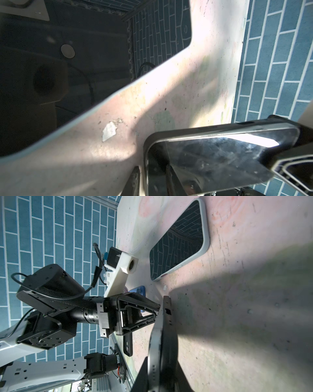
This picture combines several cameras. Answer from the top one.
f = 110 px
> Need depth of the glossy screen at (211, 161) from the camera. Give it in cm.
10.0 centimetres
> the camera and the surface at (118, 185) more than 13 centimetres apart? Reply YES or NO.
NO
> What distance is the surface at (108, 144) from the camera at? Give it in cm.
7.4 centimetres
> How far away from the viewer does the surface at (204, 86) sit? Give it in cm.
18.7 centimetres
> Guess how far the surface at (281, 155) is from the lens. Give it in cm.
10.7 centimetres
